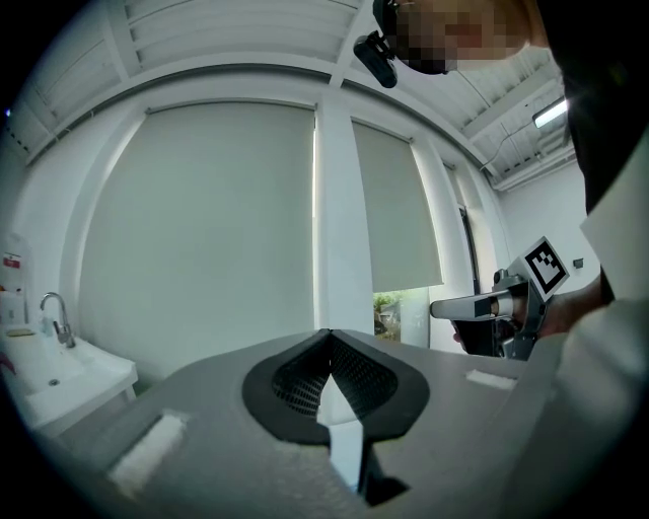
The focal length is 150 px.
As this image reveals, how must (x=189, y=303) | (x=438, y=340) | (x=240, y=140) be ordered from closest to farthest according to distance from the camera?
(x=189, y=303), (x=240, y=140), (x=438, y=340)

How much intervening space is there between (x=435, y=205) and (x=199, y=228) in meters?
1.58

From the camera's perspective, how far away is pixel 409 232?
955 mm

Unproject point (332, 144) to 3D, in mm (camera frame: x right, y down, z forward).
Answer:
(30, -633, 740)

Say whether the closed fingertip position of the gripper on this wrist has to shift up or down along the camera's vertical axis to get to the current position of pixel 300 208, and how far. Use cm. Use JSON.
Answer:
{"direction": "up", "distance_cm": 30.4}

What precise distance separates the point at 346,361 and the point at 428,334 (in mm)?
1483

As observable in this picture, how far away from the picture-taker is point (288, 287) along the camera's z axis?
659 millimetres

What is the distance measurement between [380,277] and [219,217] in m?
0.88

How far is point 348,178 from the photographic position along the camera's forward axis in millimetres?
716

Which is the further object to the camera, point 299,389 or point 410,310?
point 410,310

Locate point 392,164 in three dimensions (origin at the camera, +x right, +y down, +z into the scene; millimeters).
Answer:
(524, -738, 1049)

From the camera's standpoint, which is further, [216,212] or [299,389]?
[216,212]

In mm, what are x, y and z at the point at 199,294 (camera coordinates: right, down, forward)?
(-541, 157, 532)

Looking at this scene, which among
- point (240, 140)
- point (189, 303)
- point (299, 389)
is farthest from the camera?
point (240, 140)

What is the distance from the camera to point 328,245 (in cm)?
60.8

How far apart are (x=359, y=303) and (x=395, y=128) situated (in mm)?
1590

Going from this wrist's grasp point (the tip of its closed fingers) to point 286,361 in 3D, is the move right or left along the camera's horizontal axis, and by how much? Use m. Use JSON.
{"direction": "left", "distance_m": 0.028}

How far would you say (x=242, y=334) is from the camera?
559mm

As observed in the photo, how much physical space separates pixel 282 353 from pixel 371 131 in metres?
1.57

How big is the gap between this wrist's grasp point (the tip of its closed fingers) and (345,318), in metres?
0.49

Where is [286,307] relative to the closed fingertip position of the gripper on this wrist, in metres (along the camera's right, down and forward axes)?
(-0.184, 0.165, 0.529)

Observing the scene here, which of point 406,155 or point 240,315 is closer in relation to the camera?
point 240,315

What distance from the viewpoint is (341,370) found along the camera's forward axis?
0.09 metres

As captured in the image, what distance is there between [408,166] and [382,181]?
412 millimetres

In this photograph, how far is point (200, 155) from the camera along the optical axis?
2.063 ft

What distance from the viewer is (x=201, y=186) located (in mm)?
610

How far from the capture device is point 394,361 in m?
0.06
